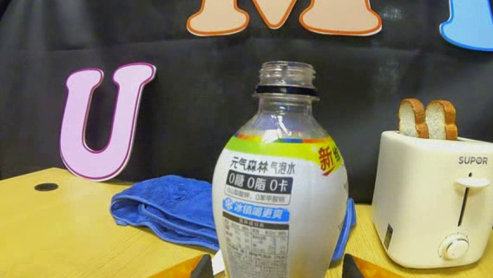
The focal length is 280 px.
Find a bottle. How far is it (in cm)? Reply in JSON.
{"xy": [281, 182], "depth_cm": 10.3}
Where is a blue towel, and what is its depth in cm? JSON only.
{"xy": [162, 204], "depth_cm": 38.1}
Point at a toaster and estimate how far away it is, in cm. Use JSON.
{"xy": [440, 176], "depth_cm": 24.8}
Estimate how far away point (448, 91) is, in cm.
46.0
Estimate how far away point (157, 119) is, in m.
0.553
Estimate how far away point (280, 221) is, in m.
0.103
